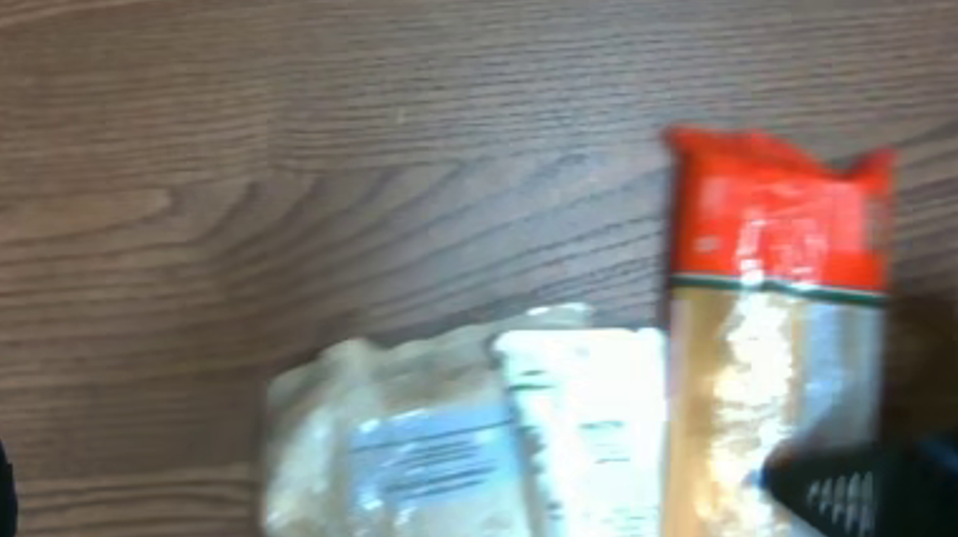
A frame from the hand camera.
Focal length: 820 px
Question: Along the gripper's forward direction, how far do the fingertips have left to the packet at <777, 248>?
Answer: 226 millimetres

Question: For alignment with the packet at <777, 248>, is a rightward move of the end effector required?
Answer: yes

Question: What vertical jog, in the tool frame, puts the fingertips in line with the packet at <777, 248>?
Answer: 99 millimetres down

